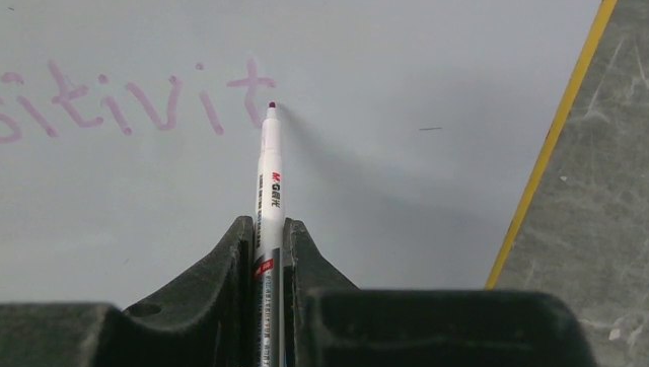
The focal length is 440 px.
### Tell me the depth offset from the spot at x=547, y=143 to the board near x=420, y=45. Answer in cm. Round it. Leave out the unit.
-5

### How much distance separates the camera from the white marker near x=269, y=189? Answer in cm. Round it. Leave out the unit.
15

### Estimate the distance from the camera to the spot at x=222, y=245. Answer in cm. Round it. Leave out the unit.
12

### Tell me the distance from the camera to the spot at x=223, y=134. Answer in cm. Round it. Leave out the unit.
20

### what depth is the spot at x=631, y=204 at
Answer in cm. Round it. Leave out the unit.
41

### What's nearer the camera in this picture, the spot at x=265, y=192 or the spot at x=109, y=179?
spot at x=265, y=192

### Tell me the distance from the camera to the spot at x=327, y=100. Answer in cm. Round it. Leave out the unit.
20

